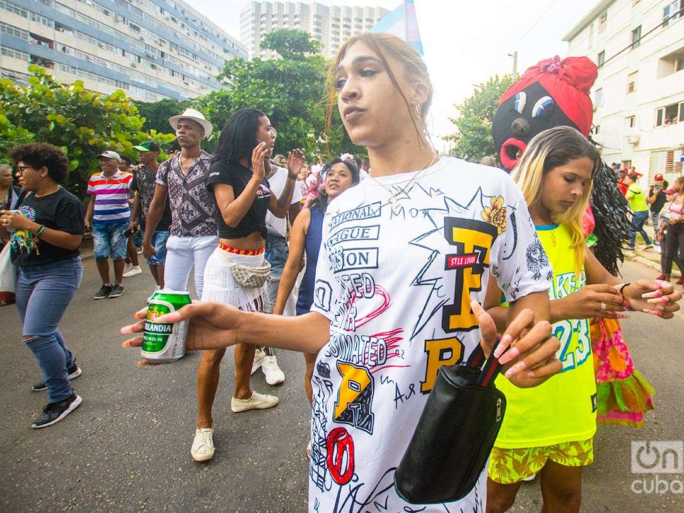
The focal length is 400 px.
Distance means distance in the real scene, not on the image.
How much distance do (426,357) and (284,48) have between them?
78.6 ft

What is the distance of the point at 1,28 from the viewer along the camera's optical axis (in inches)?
1369

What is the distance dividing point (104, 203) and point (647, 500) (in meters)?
6.88

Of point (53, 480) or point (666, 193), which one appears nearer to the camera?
point (53, 480)

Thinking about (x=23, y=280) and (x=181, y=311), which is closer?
(x=181, y=311)

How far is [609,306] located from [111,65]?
6097 centimetres

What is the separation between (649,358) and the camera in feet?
13.5

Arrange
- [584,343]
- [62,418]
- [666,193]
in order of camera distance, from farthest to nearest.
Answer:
[666,193], [62,418], [584,343]

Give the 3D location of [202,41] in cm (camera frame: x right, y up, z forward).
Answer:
(-2601, 4007, 7502)

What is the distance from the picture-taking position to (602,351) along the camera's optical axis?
7.14ft

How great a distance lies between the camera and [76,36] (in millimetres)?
43960

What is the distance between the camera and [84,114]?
8.24m

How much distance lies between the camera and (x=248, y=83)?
19058mm

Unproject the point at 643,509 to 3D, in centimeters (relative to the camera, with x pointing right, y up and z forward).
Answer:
(165, -138, 216)

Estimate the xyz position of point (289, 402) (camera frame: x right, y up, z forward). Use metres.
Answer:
(-0.43, -1.19, 3.28)

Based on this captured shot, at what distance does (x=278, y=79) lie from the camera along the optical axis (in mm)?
19103

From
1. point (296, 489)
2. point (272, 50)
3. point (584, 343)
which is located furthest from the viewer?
point (272, 50)

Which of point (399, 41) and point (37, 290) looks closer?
point (399, 41)

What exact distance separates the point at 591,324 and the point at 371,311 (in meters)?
1.69

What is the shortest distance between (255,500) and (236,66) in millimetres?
20956

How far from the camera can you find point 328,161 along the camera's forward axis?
2.66m

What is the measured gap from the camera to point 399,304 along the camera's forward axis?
1.06 meters

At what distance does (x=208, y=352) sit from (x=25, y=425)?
160 cm
